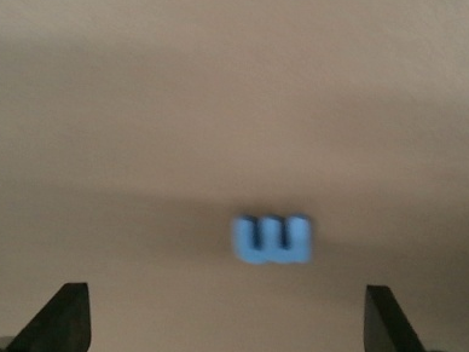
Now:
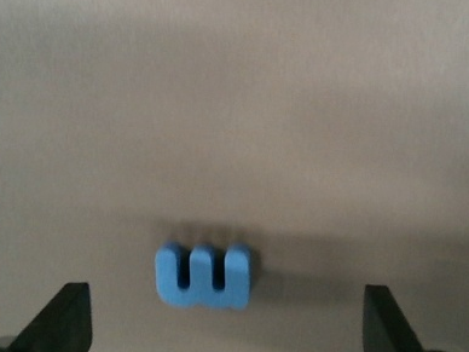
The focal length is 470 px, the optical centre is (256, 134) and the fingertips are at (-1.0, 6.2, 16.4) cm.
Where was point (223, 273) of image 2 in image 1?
[288, 236]
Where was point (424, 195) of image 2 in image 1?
[441, 169]
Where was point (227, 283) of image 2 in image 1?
[292, 244]
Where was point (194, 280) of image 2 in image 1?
[264, 241]
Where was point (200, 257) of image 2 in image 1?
[268, 224]
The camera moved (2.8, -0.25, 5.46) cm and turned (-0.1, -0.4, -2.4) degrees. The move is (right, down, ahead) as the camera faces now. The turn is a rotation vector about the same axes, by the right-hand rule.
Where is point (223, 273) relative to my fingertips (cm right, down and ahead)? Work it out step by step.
Same point in image 1: (288, 236)
Lens distortion: small
Without the rotation = (288, 236) rotated by (0.1, 0.4, 2.4) degrees = (287, 237)
Shift in x = 287 - 223 = 64 px
Pixels from centre = 287 - 256 = 31 px
Depth = (focal length * move right - pixels from centre * move ahead) / shift = (470 * 2.8 - 31 * 5.46) / 64 = (1316 - 169.26) / 64 = 1146.74 / 64 = 17.9 cm
Right of the camera = (x - centre x) * depth / focal length = (223 - 256) * 17.9 / 470 = -1.3 cm
Down from the camera = (y - centre y) * depth / focal length = (273 - 134) * 17.9 / 470 = 5.3 cm
Offset = (right, down, depth) - fingertips = (-1.3, 5.3, 17.9) - (-1.0, 6.2, 16.4) = (-0.3, -0.9, 1.5) cm
Would closing now pinch that exact spot? no
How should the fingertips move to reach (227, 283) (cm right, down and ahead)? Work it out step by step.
Same point in image 1: (292, 244)
Lens distortion: small
Without the rotation = (292, 244) rotated by (0.1, 0.4, 2.4) degrees = (291, 245)
Shift in x = 291 - 227 = 64 px
Pixels from centre = 291 - 256 = 35 px
Depth = (focal length * move right - pixels from centre * move ahead) / shift = (470 * 2.8 - 35 * 5.46) / 64 = (1316 - 191.1) / 64 = 1124.9 / 64 = 17.6 cm
Right of the camera = (x - centre x) * depth / focal length = (227 - 256) * 17.6 / 470 = -1.1 cm
Down from the camera = (y - centre y) * depth / focal length = (283 - 134) * 17.6 / 470 = 5.6 cm
Offset = (right, down, depth) - fingertips = (-1.1, 5.6, 17.6) - (-1.0, 6.2, 16.4) = (-0.1, -0.6, 1.2) cm
Would closing now pinch that exact spot? maybe
